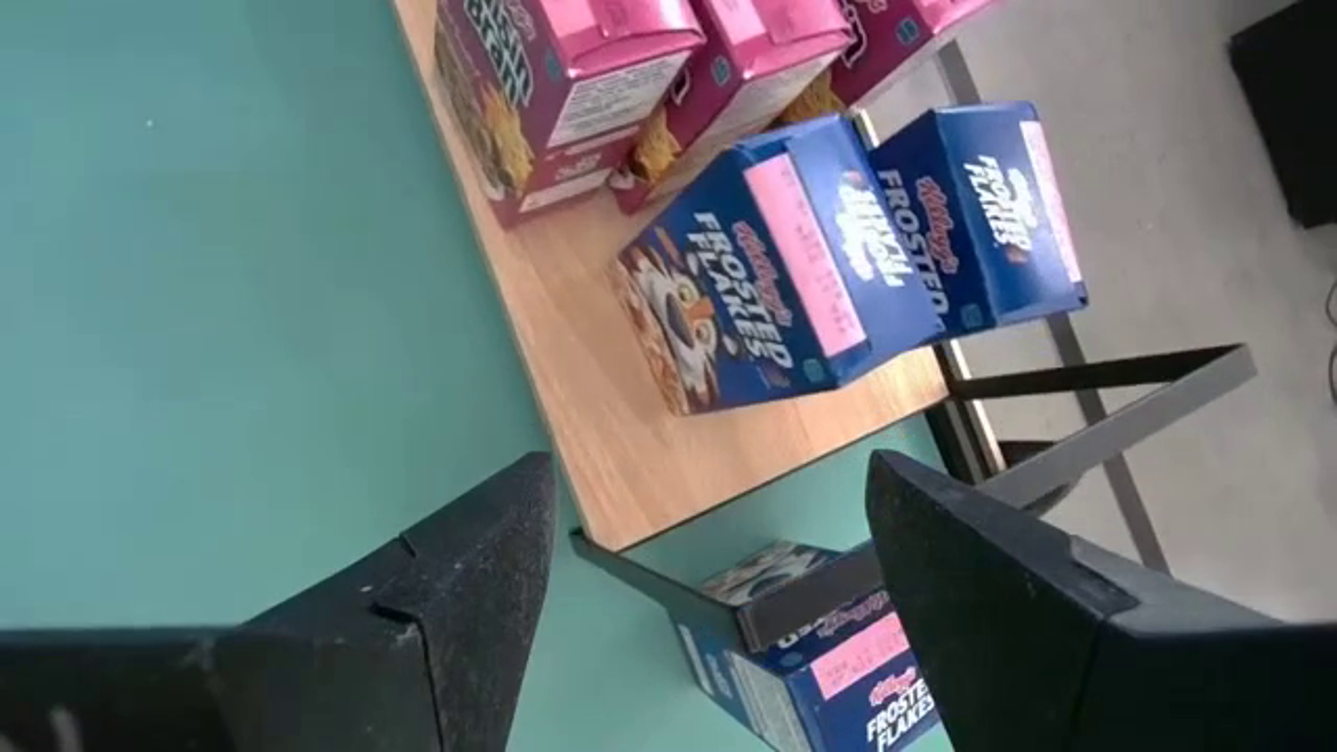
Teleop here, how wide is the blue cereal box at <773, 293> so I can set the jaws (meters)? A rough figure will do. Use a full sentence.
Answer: The breadth of the blue cereal box at <773, 293> is about 0.07 meters.
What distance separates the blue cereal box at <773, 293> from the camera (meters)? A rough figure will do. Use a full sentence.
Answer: The distance between the lens and the blue cereal box at <773, 293> is 0.20 meters.
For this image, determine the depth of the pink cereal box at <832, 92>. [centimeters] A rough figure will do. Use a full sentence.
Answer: The distance between the lens and the pink cereal box at <832, 92> is 25 centimeters.
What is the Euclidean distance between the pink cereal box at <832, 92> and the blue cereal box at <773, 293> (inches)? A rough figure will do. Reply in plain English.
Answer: Straight-line distance, the pink cereal box at <832, 92> to the blue cereal box at <773, 293>: 4 inches.
